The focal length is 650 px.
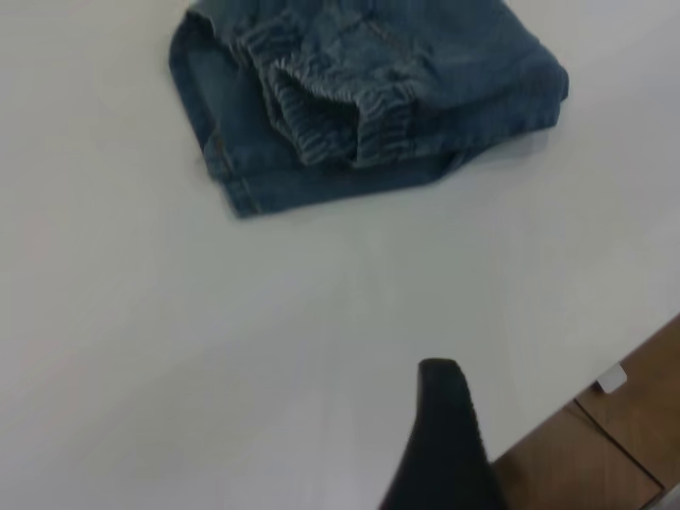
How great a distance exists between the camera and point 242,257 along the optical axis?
0.473 meters

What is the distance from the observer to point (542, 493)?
3.767 feet

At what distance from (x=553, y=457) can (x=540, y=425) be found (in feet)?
2.717

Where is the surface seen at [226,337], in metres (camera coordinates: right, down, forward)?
(-0.082, 0.051, 0.446)

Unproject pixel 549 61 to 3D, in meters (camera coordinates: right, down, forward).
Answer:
(0.148, -0.147, 0.479)

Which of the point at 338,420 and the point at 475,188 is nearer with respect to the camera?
the point at 338,420

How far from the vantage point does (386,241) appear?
481 millimetres

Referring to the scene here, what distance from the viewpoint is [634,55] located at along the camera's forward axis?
57.5 centimetres

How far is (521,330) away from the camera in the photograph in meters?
0.453

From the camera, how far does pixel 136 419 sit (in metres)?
0.422

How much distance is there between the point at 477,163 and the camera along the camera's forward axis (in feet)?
1.691

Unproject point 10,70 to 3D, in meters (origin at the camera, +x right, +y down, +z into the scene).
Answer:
(-0.280, -0.160, 0.546)

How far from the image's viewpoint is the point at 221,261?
47.1 centimetres

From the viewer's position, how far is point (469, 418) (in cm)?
10.1

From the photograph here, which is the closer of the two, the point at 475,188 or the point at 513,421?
the point at 513,421

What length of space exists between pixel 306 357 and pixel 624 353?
0.217 m

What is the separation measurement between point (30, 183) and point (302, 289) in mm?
226

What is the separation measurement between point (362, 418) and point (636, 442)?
948 mm

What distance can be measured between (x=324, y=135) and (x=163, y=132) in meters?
0.152

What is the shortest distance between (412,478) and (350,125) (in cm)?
37.9
